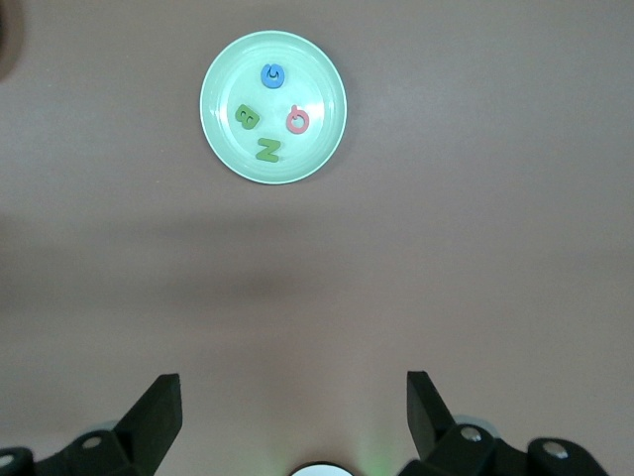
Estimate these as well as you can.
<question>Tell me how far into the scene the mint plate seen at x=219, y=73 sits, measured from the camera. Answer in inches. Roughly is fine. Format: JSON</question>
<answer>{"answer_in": 20}</answer>
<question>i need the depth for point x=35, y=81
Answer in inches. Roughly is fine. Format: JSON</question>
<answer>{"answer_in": 21}</answer>
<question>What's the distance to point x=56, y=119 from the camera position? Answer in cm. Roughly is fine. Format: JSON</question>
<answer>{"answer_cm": 54}</answer>
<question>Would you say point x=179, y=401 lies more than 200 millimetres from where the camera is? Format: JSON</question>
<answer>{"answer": false}</answer>
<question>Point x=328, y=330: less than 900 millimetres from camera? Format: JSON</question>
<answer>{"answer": true}</answer>
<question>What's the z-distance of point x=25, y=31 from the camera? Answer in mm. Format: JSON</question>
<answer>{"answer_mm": 517}</answer>
